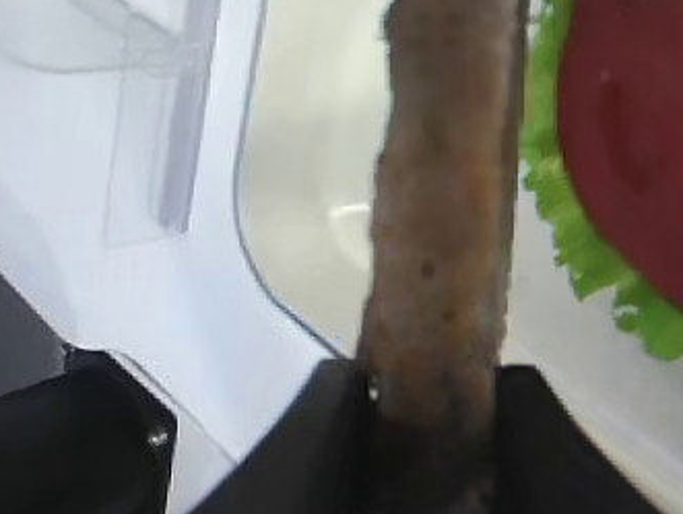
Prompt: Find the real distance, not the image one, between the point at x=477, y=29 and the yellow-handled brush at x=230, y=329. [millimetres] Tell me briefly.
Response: This image doesn't seem to have a yellow-handled brush in it.

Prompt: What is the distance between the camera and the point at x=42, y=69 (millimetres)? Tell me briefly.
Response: I'd say 410 mm.

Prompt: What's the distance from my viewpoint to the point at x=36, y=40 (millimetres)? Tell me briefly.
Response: It's 410 mm away.

